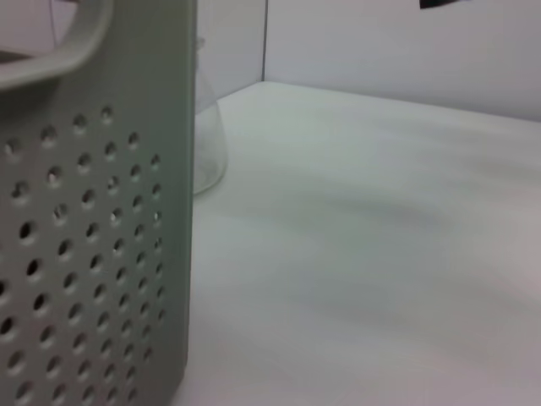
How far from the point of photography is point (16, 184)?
4.46 inches

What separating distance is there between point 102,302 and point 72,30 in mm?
77

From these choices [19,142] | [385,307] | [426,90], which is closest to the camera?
[19,142]

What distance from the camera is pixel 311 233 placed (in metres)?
0.37

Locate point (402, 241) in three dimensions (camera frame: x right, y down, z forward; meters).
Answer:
(0.098, 0.025, 0.369)

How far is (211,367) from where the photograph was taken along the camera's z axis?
0.827 ft

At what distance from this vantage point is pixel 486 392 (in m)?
0.25

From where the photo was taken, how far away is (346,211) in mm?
406

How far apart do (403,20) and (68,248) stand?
64.7 centimetres

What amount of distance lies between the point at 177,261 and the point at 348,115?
484 millimetres

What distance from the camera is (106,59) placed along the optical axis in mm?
130

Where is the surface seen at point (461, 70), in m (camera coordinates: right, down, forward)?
(0.257, -0.179, 0.683)

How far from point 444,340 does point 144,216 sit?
0.19 meters

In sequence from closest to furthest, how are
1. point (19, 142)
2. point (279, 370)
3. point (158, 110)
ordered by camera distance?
point (19, 142) < point (158, 110) < point (279, 370)

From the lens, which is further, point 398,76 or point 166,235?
point 398,76

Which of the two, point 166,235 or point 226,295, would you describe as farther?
point 226,295

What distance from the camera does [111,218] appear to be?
0.485 feet

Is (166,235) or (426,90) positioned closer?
(166,235)

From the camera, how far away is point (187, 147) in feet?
0.59

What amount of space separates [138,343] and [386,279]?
0.19 meters

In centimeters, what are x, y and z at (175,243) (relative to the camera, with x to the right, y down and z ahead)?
(-3.3, 1.3, 18.7)

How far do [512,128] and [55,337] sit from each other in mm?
613

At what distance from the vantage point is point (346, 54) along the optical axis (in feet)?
2.38
